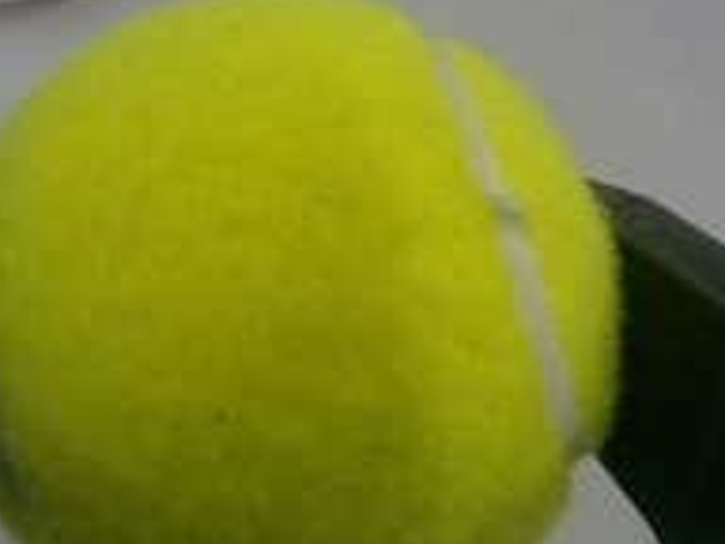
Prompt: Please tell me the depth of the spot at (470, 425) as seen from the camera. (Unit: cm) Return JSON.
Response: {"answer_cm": 7.2}

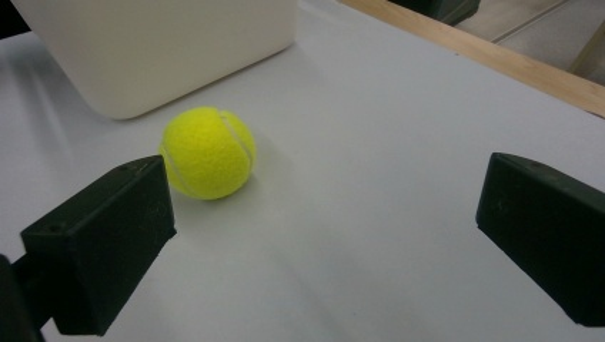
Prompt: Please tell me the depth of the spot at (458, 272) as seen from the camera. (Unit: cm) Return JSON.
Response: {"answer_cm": 19.9}

